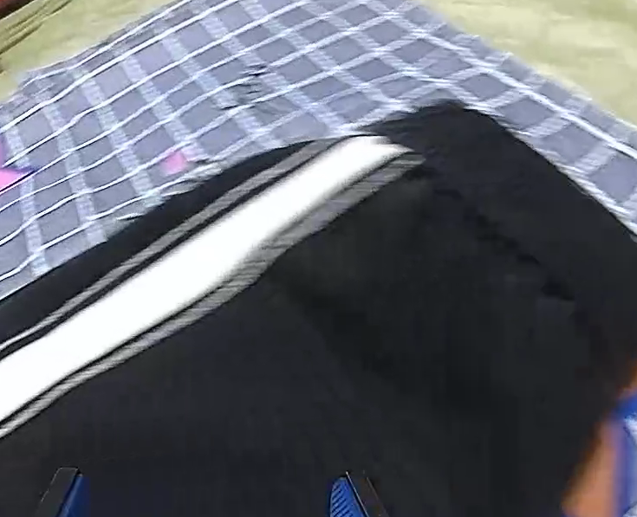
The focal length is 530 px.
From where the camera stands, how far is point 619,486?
0.166 meters

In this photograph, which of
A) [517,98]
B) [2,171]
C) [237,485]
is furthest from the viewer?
[2,171]

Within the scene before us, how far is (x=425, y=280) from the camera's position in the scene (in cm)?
20.2

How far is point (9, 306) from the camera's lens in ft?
0.816

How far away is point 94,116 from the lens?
426 mm

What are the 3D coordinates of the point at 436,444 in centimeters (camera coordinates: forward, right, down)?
(17.3, 4.2, 6.2)

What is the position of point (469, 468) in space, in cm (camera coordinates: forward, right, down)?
(16.7, 5.4, 6.8)

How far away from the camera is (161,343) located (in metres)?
0.217

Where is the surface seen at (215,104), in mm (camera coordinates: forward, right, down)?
(391, -74, -119)

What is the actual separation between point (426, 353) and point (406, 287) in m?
0.027

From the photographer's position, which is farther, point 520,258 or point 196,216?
point 196,216

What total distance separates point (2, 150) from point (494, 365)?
0.442 m

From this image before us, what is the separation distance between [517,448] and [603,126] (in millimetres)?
224

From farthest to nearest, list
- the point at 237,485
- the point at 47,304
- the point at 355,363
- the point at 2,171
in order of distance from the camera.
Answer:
the point at 2,171 → the point at 47,304 → the point at 355,363 → the point at 237,485

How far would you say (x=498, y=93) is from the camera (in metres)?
0.339

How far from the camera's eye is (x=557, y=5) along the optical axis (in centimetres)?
46.2

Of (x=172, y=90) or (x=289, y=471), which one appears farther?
(x=172, y=90)

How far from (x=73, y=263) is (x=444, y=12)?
40.4cm

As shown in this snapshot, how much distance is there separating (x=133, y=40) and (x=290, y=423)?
420mm

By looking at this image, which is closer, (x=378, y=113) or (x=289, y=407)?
(x=289, y=407)

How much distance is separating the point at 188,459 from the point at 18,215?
267 millimetres

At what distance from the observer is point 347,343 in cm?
20.2

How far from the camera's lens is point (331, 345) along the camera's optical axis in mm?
203
